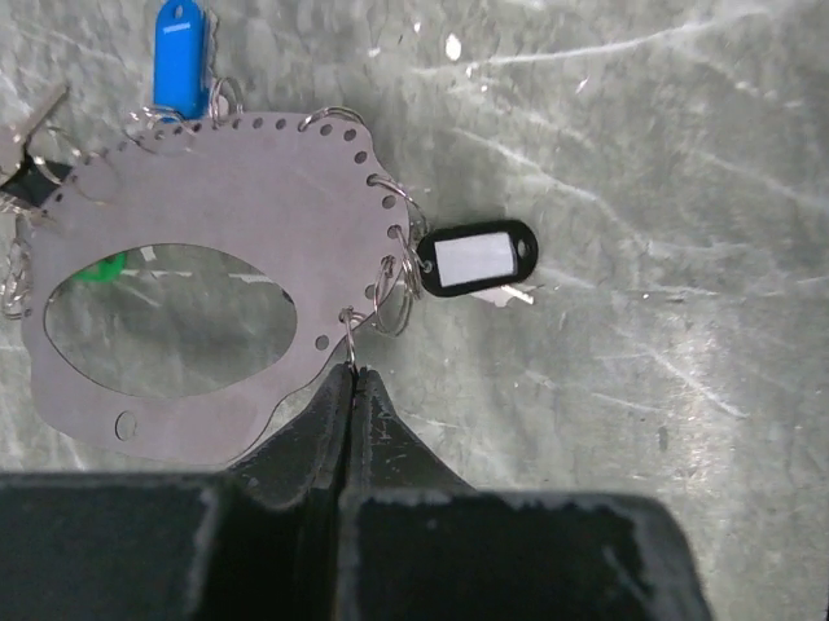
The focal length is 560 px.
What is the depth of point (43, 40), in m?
0.231
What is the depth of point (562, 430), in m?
0.198
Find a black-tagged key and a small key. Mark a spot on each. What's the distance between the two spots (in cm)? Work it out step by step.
Black-tagged key: pixel (481, 255), depth ~ 18.3 cm
Small key: pixel (4, 154), depth ~ 23.0 cm
Difference in the image plane ~ 19.5 cm
Depth difference = 23.0 - 18.3 = 4.7 cm
Distance = sqrt(difference in the image plane**2 + depth difference**2) = sqrt(19.5**2 + 4.7**2) = 20.1 cm
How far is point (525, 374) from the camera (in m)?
0.199
